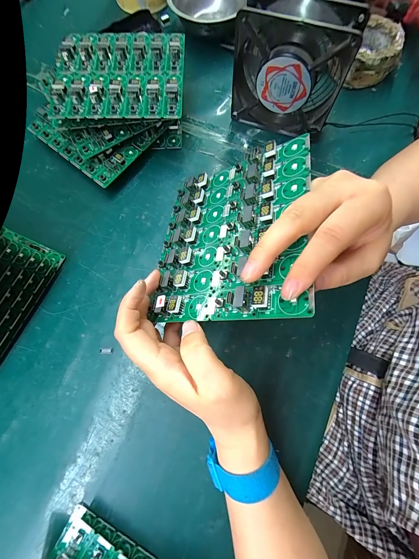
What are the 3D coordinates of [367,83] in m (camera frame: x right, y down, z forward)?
(0.222, -0.274, 0.348)

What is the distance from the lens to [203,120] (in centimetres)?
34.5

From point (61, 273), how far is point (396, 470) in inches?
14.59

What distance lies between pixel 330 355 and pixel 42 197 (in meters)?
0.40

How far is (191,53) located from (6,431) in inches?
21.09

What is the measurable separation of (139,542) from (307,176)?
0.34 metres

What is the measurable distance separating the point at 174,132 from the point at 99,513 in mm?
432

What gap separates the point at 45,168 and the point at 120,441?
0.34 meters

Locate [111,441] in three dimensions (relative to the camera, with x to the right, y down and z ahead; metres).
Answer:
(-0.097, 0.161, 0.247)

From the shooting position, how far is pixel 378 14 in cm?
33.9

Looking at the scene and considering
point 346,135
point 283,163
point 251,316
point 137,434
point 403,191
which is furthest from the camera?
point 346,135

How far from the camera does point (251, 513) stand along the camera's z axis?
17.4cm

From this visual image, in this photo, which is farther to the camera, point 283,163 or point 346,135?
point 346,135

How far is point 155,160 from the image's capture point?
0.33 meters

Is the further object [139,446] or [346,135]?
[346,135]

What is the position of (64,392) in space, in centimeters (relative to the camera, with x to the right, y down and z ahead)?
(-15.2, 11.8, 26.0)

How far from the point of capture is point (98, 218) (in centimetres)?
31.2

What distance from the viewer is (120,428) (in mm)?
250

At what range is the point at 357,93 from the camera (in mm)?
356

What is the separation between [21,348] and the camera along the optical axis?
27.5 cm

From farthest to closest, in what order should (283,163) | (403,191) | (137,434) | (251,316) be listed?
(137,434)
(403,191)
(283,163)
(251,316)

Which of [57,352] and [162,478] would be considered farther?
[57,352]

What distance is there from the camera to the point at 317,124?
310mm
